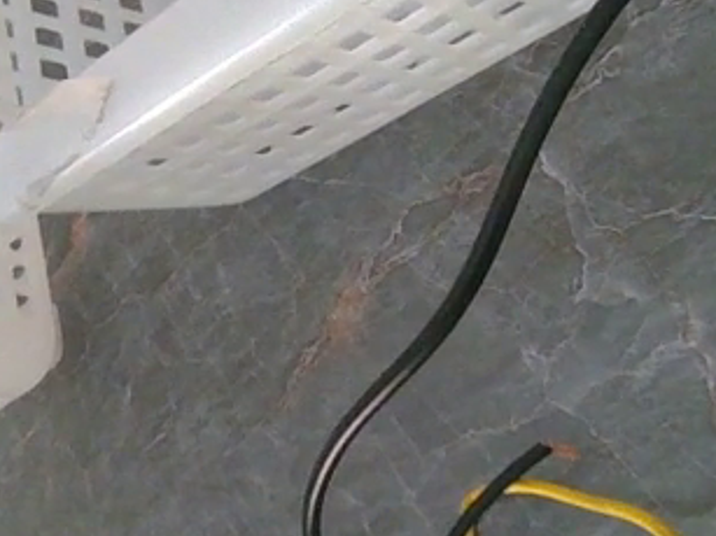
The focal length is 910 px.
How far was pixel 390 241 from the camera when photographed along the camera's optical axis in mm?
230

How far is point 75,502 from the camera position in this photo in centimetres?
27.5

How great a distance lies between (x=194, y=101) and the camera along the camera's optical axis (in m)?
0.129

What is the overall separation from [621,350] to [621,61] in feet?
0.209

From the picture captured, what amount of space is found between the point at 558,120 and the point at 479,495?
8.6 centimetres

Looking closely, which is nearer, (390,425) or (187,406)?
(390,425)

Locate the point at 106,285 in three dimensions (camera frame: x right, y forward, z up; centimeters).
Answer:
(-8.0, 28.6, -0.6)

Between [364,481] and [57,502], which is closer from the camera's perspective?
[364,481]

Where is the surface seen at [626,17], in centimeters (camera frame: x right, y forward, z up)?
(5.8, 20.8, 5.4)

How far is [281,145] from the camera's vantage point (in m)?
0.210

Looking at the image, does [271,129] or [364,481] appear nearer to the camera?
[271,129]

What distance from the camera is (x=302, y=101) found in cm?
18.7

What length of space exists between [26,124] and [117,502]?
0.505ft

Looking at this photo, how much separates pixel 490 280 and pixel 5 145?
0.369 ft

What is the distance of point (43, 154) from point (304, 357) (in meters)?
0.112

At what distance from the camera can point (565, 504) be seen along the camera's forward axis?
0.632 feet

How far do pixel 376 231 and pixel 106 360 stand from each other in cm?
10.3

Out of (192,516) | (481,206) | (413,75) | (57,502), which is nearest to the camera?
(413,75)

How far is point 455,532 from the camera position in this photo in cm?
19.8

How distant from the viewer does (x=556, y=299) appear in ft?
0.667

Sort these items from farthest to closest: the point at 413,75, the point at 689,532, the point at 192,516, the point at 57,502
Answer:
the point at 57,502 → the point at 192,516 → the point at 413,75 → the point at 689,532

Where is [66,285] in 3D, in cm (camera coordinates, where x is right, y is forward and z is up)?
(-9.6, 29.6, -0.6)

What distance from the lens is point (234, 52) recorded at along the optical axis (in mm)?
123
